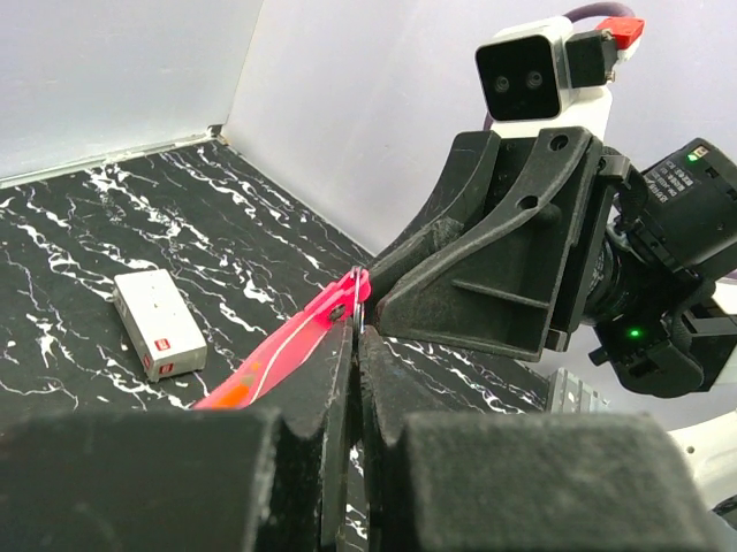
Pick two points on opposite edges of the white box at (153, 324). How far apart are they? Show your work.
Actual size ≈ 6.0 cm
Opposite edges: (130, 335), (188, 309)
Apparent size = √((188 - 130)² + (335 - 309)²) = 64 px
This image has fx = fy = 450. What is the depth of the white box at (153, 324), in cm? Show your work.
Distance = focal length × actual size / apparent size = 450 × 6.0 / 64 = 42.2 cm
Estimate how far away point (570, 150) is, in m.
0.182
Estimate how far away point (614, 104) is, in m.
0.563
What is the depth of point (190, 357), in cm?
43.9
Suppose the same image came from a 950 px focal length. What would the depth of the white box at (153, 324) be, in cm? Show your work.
Distance = focal length × actual size / apparent size = 950 × 6.0 / 64 = 89.1 cm
